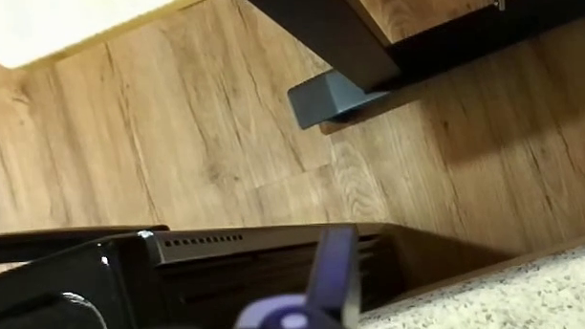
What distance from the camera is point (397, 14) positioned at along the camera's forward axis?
1.255 m

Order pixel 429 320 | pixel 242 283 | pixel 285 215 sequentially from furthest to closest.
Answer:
pixel 285 215, pixel 242 283, pixel 429 320

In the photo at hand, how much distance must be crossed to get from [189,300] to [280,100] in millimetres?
847

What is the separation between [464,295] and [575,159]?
2.559 ft

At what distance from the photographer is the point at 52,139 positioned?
148.1 centimetres

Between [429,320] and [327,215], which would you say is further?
[327,215]

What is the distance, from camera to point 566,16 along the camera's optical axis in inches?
44.01

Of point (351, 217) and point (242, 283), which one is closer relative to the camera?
point (242, 283)

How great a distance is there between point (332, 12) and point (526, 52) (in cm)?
53.3

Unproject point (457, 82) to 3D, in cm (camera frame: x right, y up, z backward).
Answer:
(28.7, 14.4, -120.2)

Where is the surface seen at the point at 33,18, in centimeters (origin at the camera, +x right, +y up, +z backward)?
(-19.7, 11.3, -59.9)

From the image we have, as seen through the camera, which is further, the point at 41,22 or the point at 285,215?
the point at 285,215

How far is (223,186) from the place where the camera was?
52.32 inches

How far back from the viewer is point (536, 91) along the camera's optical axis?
1.152 meters

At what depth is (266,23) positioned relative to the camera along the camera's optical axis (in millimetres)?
1351

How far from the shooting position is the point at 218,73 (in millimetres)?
1372

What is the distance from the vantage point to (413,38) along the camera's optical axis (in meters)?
1.162

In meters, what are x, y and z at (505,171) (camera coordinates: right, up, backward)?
(0.361, -0.011, -1.153)

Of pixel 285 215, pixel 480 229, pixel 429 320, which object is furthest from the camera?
pixel 285 215

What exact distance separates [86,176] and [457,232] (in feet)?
2.371

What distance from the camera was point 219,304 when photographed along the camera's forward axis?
0.532 metres

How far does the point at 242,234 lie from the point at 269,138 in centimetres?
68.6

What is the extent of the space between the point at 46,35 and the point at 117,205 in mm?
833
